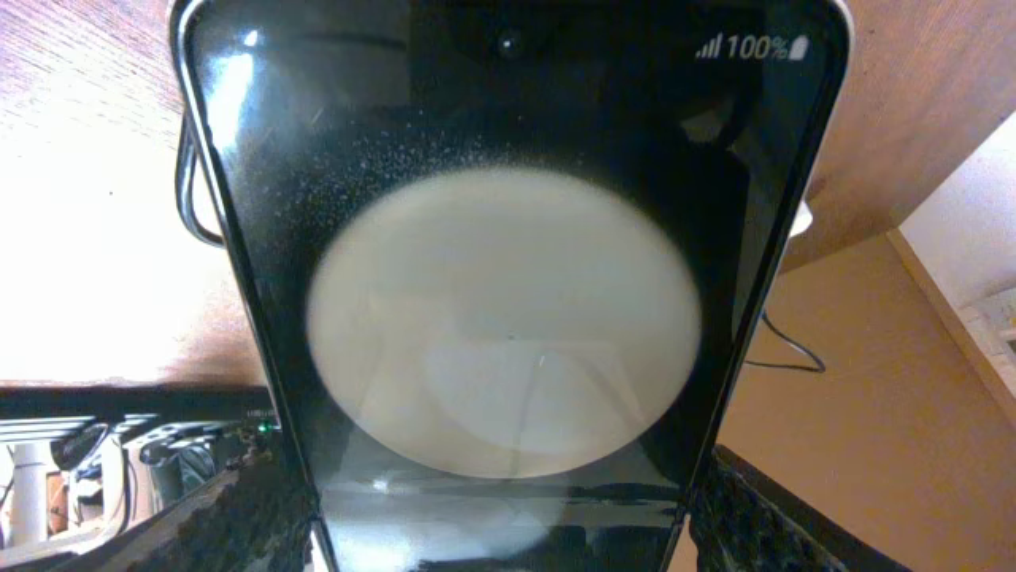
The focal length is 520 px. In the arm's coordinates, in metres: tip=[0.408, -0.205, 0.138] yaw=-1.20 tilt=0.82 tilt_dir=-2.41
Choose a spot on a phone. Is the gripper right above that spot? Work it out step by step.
Phone: at (508, 318)
Spot straight below the gripper: (503, 469)
Error right in the picture: about 0.007 m
Error up in the picture: about 0.033 m
Picture right, in the arm's axes = (cos(yaw), sin(yaw)) = (cos(-1.20), sin(-1.20)) = (0.362, -0.932)
Picture up, in the arm's axes = (-sin(yaw), cos(yaw)) = (0.932, 0.362)
Move = error right * picture right + error up * picture up = 0.007 * (0.362, -0.932) + 0.033 * (0.932, 0.362) = (0.033, 0.005) m
Goal = tip + move = (0.408, -0.205) + (0.033, 0.005) = (0.441, -0.200) m
Distance to move = sqrt(0.033^2 + 0.005^2) = 0.033 m
Lined up (within 0.02 m)? 0.033 >= 0.02, so no
